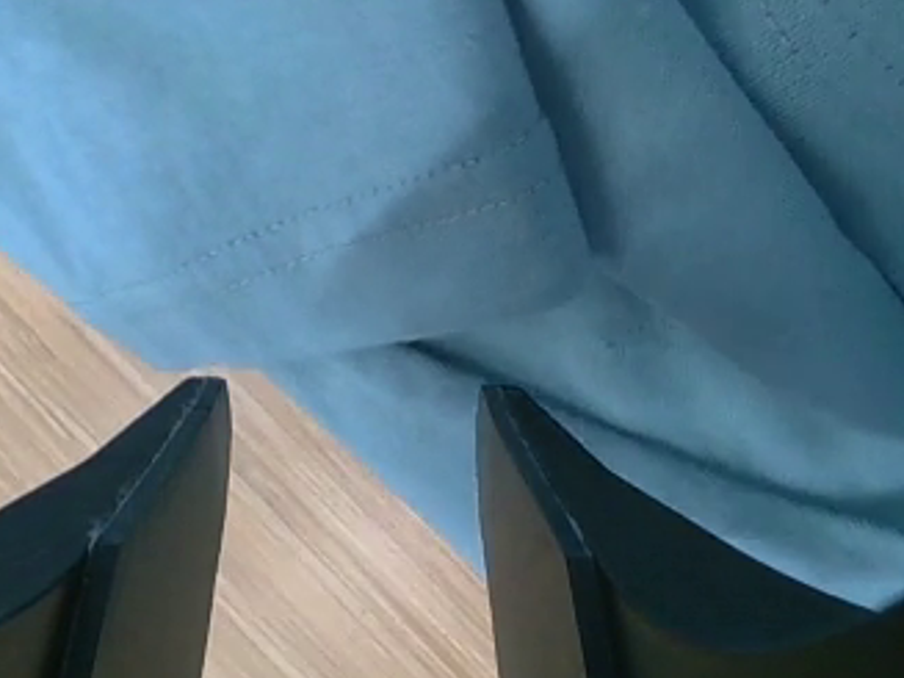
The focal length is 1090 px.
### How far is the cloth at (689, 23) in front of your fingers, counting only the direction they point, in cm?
Approximately 2.9 cm.

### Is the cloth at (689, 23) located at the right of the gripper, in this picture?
Yes.

